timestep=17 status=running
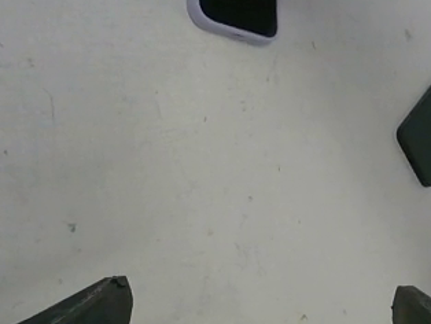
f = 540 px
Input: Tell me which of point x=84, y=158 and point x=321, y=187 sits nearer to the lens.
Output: point x=84, y=158
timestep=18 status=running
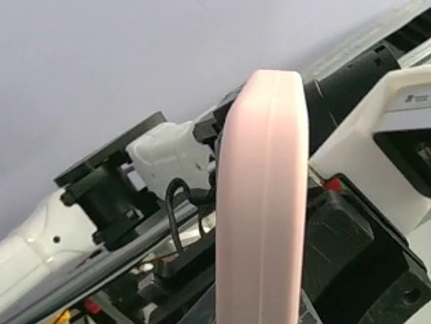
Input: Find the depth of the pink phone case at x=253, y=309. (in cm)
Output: 7.8
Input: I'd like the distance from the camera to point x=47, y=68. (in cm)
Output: 72.1
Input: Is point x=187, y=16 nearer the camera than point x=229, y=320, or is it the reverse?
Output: point x=229, y=320
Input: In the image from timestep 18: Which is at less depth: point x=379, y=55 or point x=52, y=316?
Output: point x=379, y=55
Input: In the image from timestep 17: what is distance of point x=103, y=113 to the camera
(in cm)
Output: 33.8
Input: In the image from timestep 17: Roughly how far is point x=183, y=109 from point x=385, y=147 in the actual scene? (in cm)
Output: 21.7
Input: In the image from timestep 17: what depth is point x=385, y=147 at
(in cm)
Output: 49.4
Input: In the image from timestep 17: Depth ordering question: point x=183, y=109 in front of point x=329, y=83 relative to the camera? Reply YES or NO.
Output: YES
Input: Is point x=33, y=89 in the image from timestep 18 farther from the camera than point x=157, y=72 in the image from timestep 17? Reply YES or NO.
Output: YES
